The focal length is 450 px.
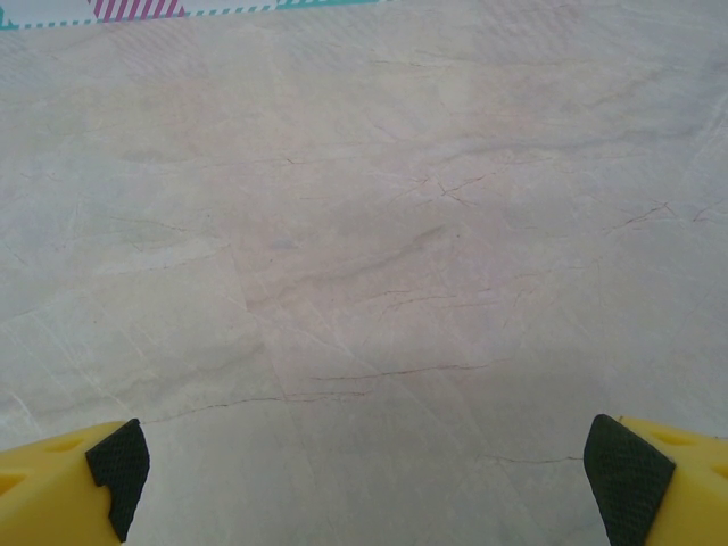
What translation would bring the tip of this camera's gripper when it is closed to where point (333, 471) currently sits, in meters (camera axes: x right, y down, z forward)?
(-0.010, 0.031, 0.056)

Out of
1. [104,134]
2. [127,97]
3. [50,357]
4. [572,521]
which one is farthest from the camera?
[127,97]

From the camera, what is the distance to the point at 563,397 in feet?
0.512

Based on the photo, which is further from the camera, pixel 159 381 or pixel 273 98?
pixel 273 98

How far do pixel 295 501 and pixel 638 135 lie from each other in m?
0.240

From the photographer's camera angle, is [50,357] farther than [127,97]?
No

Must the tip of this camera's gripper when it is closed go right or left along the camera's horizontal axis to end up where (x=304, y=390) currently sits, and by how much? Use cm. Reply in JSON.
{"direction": "left", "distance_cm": 2.2}

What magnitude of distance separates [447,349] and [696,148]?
17.3 centimetres

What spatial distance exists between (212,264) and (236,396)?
6.9 cm

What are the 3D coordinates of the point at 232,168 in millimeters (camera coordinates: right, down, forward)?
(-70, -59, 250)

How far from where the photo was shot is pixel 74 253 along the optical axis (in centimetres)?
22.3

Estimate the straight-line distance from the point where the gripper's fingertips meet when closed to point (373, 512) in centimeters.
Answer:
6.3

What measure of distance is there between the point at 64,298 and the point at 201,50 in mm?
227

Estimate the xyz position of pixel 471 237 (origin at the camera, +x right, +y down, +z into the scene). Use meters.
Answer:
(0.051, -0.017, 0.204)

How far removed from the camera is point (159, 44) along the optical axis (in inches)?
13.91

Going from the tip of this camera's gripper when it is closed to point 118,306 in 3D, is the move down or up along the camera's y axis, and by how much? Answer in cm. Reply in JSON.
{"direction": "up", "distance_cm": 2.1}

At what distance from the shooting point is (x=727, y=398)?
151 millimetres

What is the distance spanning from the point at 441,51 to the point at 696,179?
17.5 centimetres

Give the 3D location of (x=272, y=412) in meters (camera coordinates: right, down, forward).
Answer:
(-0.032, 0.050, 0.164)

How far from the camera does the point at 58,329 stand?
0.195 metres

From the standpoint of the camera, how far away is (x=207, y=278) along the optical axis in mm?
204

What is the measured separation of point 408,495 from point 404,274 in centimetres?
8.8

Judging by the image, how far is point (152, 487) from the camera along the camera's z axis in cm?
15.6

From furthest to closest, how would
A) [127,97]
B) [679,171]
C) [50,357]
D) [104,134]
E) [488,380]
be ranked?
[127,97] → [104,134] → [679,171] → [50,357] → [488,380]

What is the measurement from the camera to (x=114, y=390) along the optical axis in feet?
0.573

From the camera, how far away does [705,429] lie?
0.146m

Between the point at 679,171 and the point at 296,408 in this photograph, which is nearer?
the point at 296,408
